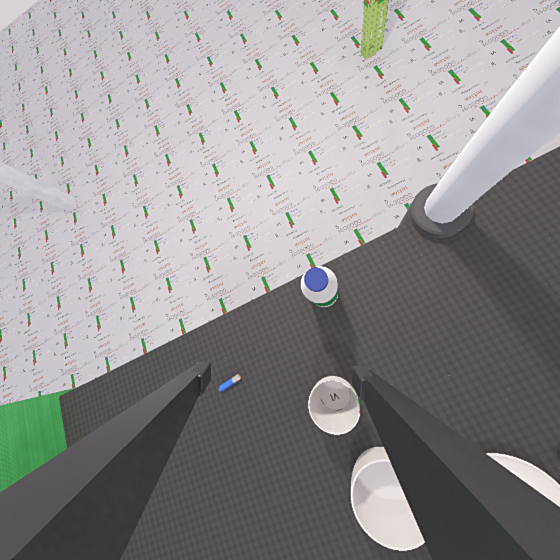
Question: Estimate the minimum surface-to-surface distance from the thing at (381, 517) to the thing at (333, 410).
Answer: 2.0 in.

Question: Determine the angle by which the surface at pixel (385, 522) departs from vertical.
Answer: 10°.

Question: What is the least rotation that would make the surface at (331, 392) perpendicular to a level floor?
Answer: 90°.

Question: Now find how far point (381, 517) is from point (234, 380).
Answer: 11.5 in.

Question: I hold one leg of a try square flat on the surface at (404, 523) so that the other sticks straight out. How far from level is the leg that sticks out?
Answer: 9°.

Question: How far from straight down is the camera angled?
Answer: 17°.

